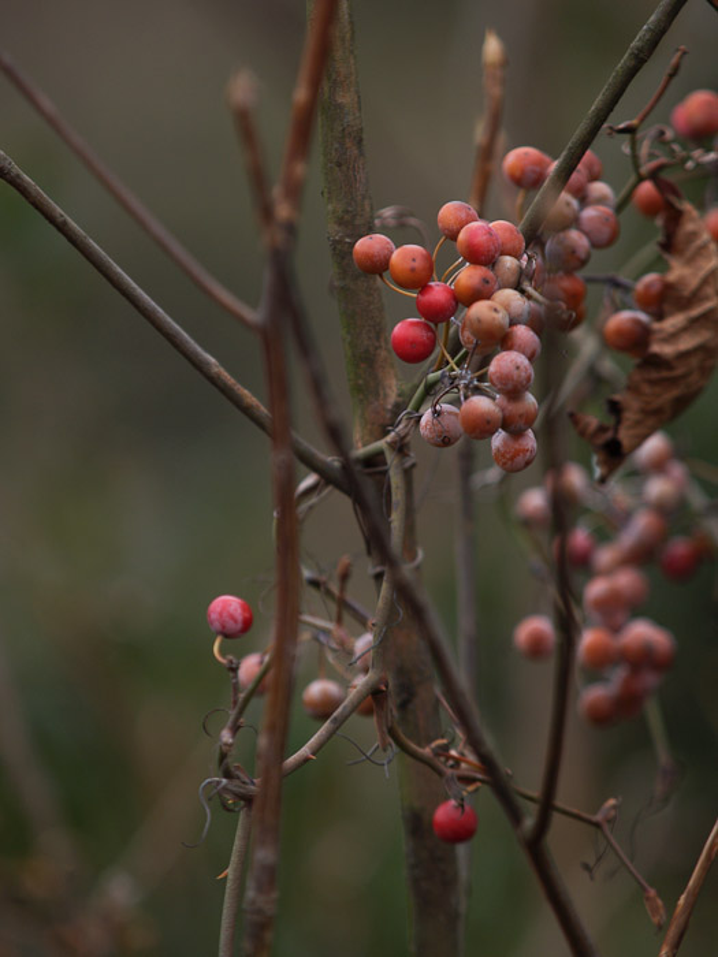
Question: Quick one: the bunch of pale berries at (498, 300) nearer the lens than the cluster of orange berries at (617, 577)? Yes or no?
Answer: yes

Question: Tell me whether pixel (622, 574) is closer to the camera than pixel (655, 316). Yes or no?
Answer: no

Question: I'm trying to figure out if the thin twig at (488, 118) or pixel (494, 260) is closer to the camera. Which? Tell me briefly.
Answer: Should be pixel (494, 260).

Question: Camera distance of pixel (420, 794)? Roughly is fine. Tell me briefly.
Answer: It's about 26 cm away.

